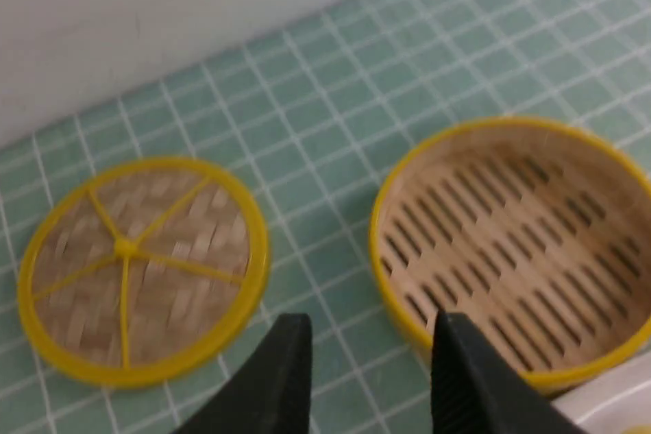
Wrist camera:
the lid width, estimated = 222 millimetres.
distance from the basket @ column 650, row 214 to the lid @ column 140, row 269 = 409 millimetres.
